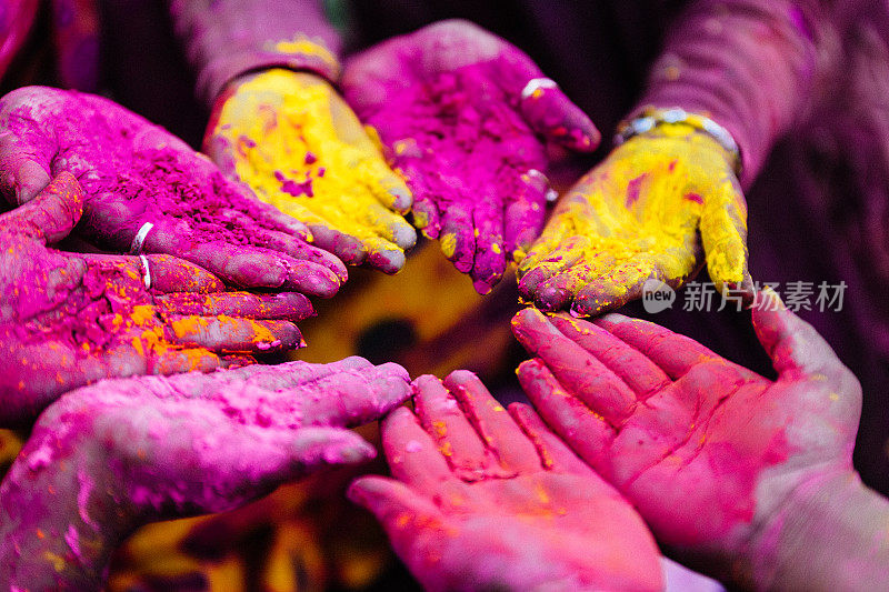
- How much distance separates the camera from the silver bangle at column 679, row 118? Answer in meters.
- 0.334 meters
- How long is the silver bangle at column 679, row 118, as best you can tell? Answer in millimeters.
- 62 millimeters
